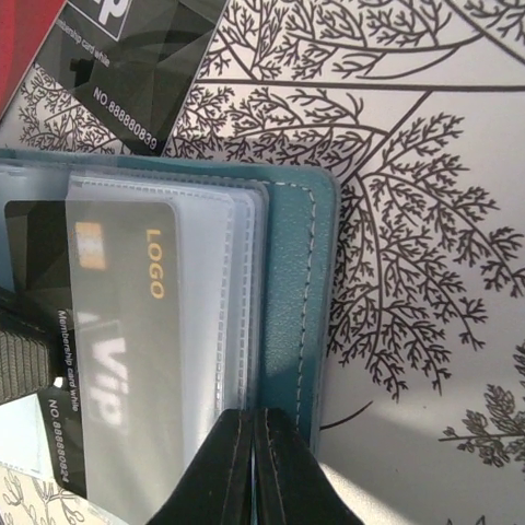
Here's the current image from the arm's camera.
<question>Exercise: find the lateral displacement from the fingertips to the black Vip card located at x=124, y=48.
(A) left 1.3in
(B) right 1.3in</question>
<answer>A</answer>
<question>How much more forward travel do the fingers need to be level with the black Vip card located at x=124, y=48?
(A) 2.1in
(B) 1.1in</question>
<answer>A</answer>
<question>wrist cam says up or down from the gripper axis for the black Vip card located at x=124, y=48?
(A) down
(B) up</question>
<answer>B</answer>
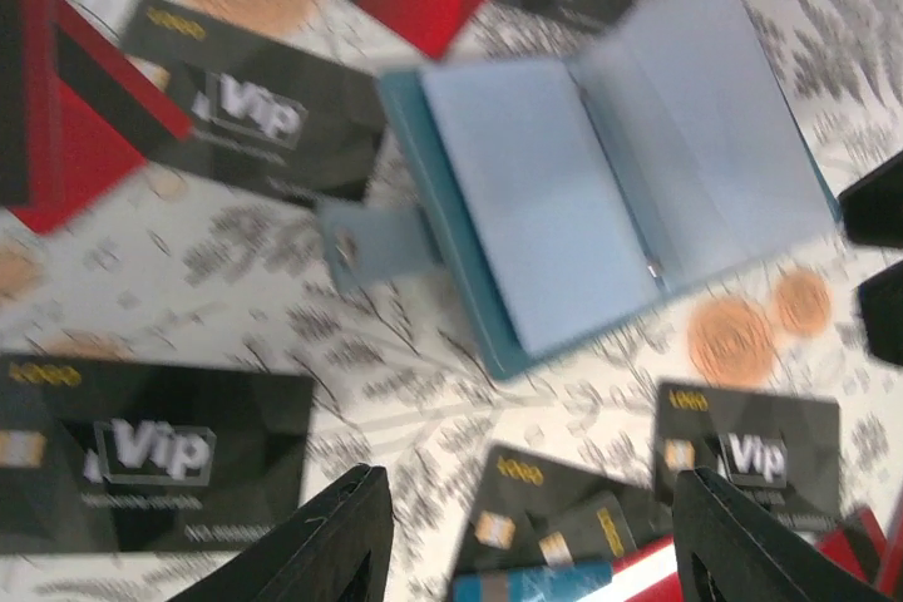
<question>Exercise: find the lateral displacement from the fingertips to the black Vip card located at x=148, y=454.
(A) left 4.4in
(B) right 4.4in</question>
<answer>A</answer>
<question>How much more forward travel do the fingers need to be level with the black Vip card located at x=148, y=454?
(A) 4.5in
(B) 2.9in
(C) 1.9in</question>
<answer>C</answer>
